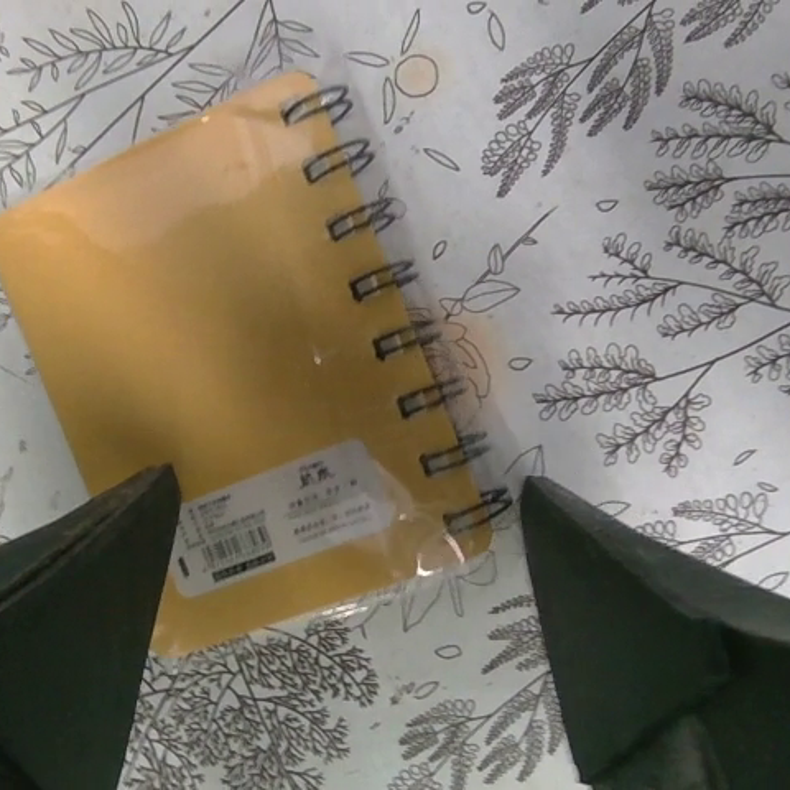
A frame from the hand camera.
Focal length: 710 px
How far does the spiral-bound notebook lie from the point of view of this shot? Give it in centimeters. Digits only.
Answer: 15.0
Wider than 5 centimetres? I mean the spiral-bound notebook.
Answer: yes
